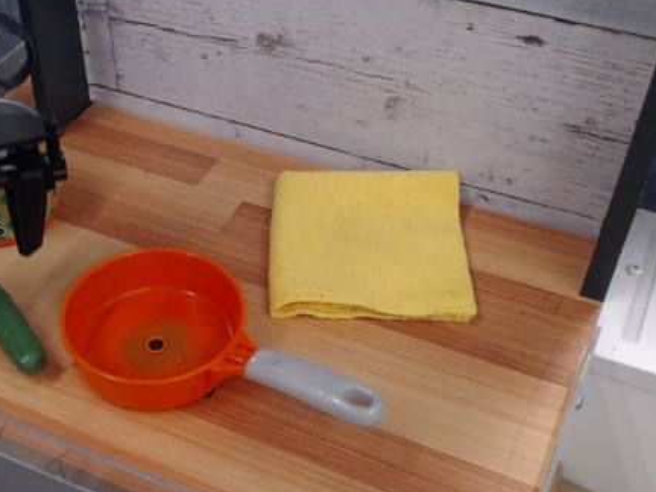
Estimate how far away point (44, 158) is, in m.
0.43
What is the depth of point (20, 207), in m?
0.43
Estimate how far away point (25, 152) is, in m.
0.42
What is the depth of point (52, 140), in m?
0.42
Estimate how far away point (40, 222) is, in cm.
43.8
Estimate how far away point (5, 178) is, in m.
0.43
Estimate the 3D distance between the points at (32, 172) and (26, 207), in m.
0.02
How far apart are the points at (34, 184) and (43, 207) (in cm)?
1.5
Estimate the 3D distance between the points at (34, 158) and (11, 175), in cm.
1.3
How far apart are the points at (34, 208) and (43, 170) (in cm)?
1.8
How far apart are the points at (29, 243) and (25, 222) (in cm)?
1.4
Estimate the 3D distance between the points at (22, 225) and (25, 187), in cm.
2.3
